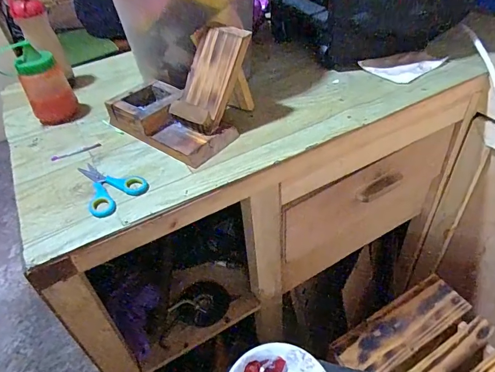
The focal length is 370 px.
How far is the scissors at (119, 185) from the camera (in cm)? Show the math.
Opposite edges: (77, 169), (149, 188)
Real size across the view: about 10.0 cm
Size in pixels = sqrt((149 - 77)^2 + (188 - 169)^2) = 74 px
Distance = focal length * real size / size in pixels = 370 * 10.0 / 74 = 50.0 cm
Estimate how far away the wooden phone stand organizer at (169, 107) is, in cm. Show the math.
Opposite edges: (115, 128), (251, 32)
Real size across the view: about 25.6 cm
Size in pixels = sqrt((251 - 115)^2 + (128 - 32)^2) = 166 px
Distance = focal length * real size / size in pixels = 370 * 25.6 / 166 = 57.1 cm
